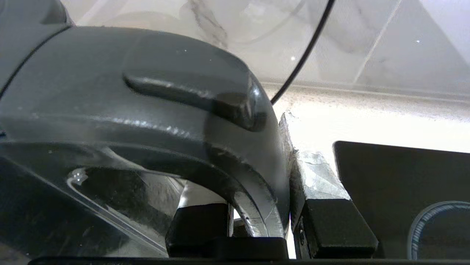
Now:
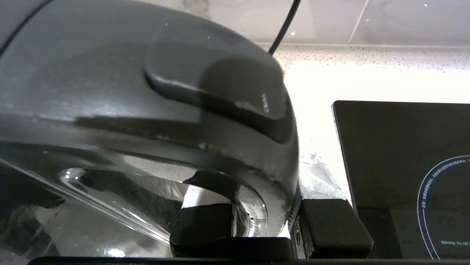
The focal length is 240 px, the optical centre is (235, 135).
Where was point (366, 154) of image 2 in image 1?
[364, 194]
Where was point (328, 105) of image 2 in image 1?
[330, 145]
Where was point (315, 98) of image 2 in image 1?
[318, 137]
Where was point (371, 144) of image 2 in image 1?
[368, 184]
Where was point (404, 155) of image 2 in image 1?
[398, 197]
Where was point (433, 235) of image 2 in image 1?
out of view
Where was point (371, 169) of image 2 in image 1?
[369, 208]
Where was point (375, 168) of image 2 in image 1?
[372, 207]
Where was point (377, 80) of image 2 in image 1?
[375, 124]
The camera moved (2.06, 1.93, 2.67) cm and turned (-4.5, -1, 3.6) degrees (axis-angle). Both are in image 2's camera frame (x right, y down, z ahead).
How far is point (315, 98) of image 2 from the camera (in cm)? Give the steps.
In image 1: (318, 137)
Lens distortion: small
Corrected for the turn = (318, 137) rotated by (4.5, 1, -3.6) degrees = (322, 113)
Disparity in y = 113 − 98 = 15 px
Pixels from centre = 113 − 135 = -22 px
Depth = (focal length × move down − pixels from centre × move ahead) / disparity = (240 × 1.93 − (-22) × 2.67) / 15 = (463.2 − (-58.74)) / 15 = 521.94 / 15 = 34.8 cm
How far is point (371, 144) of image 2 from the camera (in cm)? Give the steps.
In image 1: (368, 184)
Lens distortion: small
Corrected for the turn = (368, 184) rotated by (4.5, 1, -3.6) degrees = (374, 157)
Disparity in y = 157 − 144 = 13 px
Pixels from centre = 157 − 135 = 22 px
Depth = (focal length × move down − pixels from centre × move ahead) / disparity = (240 × 1.93 − 22 × 2.67) / 13 = (463.2 − 58.74) / 13 = 404.46 / 13 = 31.1 cm
